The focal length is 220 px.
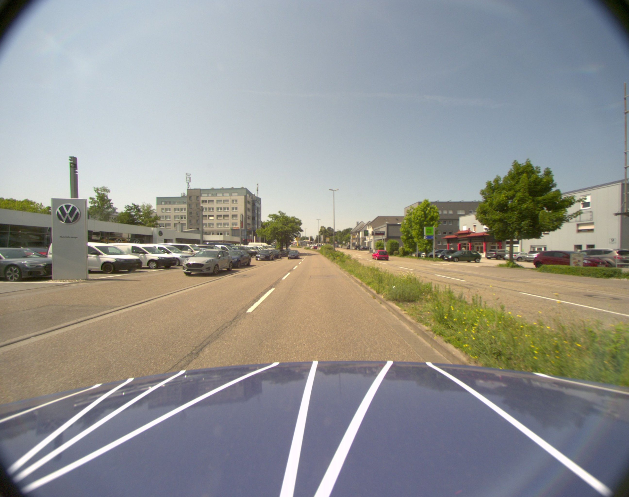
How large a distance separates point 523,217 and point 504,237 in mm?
1838

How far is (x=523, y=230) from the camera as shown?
1450cm

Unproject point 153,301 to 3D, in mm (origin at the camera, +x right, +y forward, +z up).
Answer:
(-5393, 7322, -1676)

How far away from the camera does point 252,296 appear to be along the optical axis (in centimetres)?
792

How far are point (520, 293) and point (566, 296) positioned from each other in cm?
125

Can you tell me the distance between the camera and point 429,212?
91.3 feet

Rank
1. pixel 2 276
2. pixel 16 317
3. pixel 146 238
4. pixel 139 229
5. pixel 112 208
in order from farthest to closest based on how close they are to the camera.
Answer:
pixel 112 208, pixel 146 238, pixel 139 229, pixel 2 276, pixel 16 317

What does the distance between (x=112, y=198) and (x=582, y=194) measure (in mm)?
101431

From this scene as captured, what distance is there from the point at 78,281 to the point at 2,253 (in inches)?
143

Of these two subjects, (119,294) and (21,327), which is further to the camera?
(119,294)

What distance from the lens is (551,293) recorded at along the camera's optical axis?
852 cm

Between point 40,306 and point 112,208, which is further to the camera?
point 112,208

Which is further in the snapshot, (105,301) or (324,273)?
(324,273)

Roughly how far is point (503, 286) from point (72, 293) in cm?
1771

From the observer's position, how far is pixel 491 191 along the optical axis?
1676cm

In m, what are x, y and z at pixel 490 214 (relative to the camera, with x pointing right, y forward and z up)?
(12.03, 15.19, 2.52)

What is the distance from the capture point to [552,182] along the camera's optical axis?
1397 cm

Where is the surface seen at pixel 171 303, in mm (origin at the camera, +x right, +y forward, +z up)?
(-4594, 7061, -1686)

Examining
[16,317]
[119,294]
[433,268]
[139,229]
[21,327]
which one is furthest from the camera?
[139,229]

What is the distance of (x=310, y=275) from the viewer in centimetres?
1375

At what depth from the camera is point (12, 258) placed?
423 inches

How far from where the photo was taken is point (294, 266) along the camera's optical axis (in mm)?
20346

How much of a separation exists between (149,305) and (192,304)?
1346 millimetres
